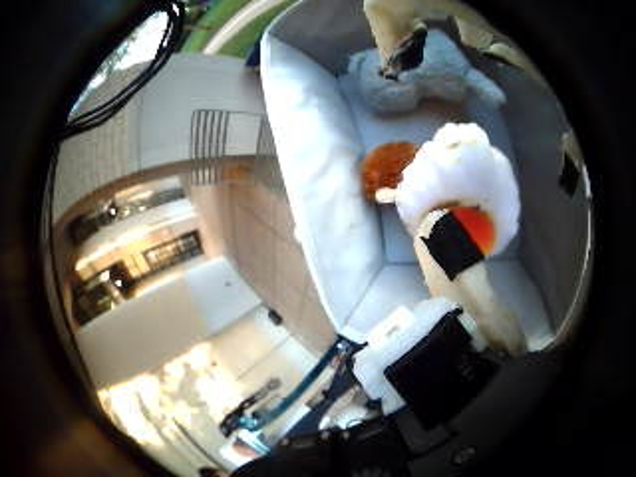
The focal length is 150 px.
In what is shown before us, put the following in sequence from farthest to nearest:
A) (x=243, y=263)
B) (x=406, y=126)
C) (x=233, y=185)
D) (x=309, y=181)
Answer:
(x=243, y=263) → (x=233, y=185) → (x=406, y=126) → (x=309, y=181)

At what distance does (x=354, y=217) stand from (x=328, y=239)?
0.160 ft

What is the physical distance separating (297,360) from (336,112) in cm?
333.8

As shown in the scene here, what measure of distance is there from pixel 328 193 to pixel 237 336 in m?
3.429

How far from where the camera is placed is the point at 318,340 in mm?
2156

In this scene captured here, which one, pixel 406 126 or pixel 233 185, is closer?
pixel 406 126

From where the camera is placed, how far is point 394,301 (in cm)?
15.2

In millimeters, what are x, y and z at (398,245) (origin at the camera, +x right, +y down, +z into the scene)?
(122, 16, 213)

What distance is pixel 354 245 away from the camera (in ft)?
0.537

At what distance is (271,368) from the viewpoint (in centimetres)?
206.4

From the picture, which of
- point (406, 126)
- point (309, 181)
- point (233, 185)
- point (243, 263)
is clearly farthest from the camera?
point (243, 263)

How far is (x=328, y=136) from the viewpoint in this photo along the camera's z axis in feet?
0.463

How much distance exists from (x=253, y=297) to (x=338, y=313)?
367.0cm

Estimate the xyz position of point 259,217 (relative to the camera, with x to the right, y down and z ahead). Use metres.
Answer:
(-0.812, -0.235, 2.000)

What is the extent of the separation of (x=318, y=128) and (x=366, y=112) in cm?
11.1

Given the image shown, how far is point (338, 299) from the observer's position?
140 mm

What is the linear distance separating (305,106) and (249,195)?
2.153 m

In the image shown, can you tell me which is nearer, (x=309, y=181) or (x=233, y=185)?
(x=309, y=181)

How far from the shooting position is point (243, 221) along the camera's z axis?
2370mm

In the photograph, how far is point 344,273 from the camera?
0.491 ft

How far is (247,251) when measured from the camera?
8.675 feet

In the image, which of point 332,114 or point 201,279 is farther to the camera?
point 201,279

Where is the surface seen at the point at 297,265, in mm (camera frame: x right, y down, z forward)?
(-256, 372, 1801)
